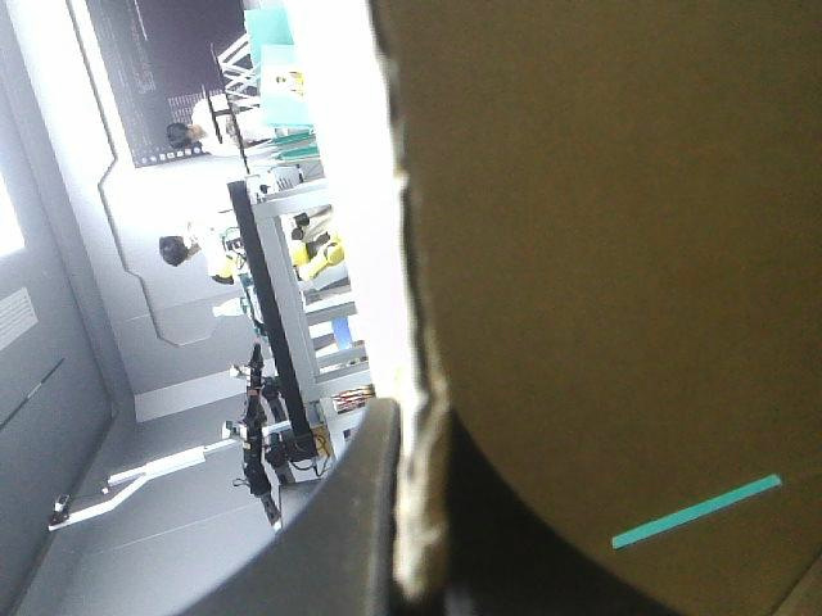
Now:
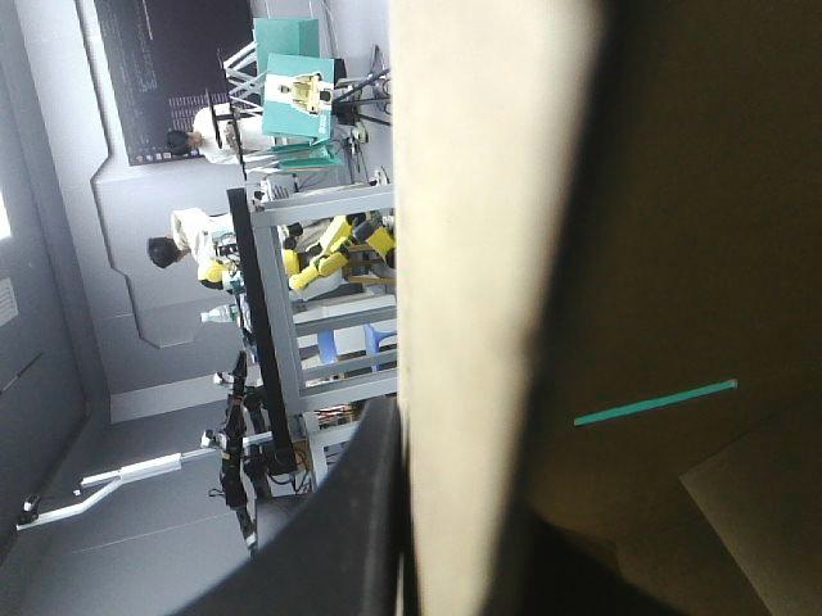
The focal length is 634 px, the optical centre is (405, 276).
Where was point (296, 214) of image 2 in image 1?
[299, 203]
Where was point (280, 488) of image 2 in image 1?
[303, 474]
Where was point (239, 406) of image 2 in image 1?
[257, 396]
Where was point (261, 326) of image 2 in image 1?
[271, 317]
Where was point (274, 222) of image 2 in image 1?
[276, 212]
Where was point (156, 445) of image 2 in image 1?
[179, 441]
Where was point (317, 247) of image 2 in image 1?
[325, 235]
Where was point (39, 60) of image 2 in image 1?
[37, 69]
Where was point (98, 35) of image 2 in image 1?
[93, 40]
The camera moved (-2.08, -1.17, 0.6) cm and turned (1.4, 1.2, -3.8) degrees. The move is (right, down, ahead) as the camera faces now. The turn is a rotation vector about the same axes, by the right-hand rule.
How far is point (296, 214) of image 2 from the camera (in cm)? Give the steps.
Match in image 1: (299, 203)
Lens distortion: small
Corrected for the turn = (299, 203) rotated by (-1.4, -1.2, 3.8) degrees = (290, 211)
Parallax in x = 290 - 296 = -6 px, too small to triangulate
Depth ≈ 200.9 cm
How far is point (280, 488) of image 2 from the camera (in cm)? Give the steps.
Match in image 1: (303, 474)
Lens distortion: small
Corrected for the turn = (303, 474) rotated by (-1.4, -1.2, 3.8) degrees = (275, 484)
Parallax in x = 275 - 280 = -5 px, too small to triangulate
Depth ≈ 213.8 cm
